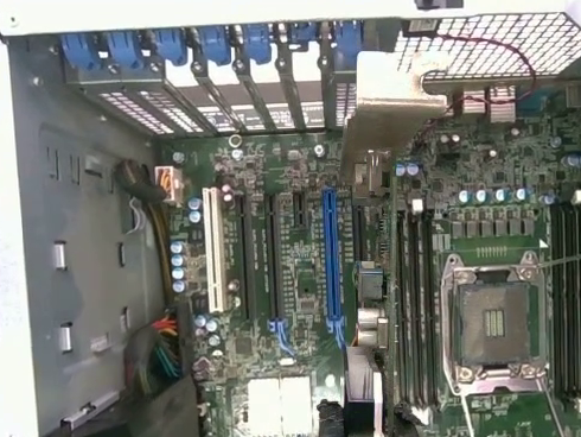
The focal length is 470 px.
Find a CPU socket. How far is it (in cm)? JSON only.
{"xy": [491, 303], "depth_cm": 33.7}
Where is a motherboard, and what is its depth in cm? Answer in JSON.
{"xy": [465, 265], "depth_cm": 33.7}
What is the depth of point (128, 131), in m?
0.290
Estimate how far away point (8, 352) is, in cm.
19.0
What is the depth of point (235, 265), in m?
0.333
